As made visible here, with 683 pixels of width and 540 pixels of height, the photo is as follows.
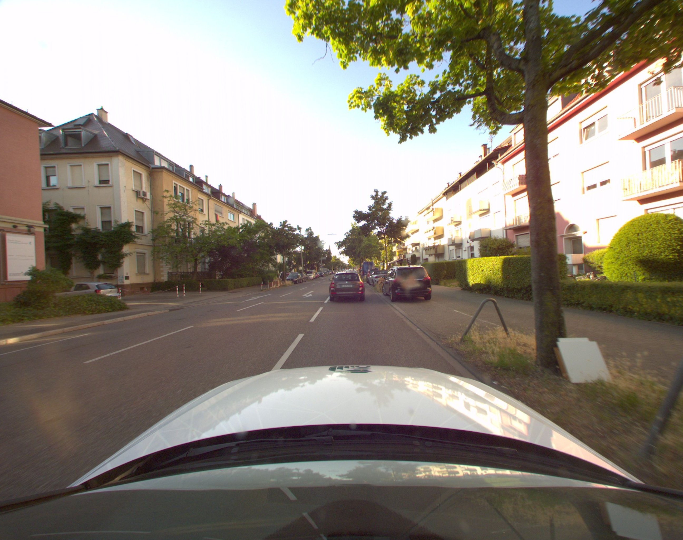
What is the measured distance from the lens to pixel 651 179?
11272 mm

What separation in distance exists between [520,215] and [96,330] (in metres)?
25.2

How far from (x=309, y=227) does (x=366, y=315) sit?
136ft

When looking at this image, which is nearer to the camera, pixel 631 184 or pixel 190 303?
pixel 631 184

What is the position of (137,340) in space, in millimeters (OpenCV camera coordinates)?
(-5088, 1720, 6232)

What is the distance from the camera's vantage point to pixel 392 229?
17.8 m

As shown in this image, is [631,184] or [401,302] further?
[631,184]

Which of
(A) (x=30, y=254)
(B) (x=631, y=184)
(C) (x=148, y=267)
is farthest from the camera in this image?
(C) (x=148, y=267)

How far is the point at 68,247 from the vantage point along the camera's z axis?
21053mm

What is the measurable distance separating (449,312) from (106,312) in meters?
15.3

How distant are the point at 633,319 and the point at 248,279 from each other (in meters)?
28.4

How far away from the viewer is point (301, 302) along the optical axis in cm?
1235

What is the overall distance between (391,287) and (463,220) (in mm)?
24739

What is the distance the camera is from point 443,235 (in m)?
38.2

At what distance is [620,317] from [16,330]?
17692 millimetres

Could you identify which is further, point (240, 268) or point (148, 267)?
point (240, 268)

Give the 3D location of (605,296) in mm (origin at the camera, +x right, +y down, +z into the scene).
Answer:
(7030, 758, 6934)

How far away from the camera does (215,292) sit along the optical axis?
2309cm

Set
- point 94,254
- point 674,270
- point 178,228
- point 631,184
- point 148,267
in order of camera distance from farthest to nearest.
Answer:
point 178,228 → point 148,267 → point 94,254 → point 631,184 → point 674,270

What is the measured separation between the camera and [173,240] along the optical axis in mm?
25400

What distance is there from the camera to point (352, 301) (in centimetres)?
1218

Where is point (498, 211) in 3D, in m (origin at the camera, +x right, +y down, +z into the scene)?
(14.35, -5.35, 24.15)

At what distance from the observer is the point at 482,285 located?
1235 centimetres
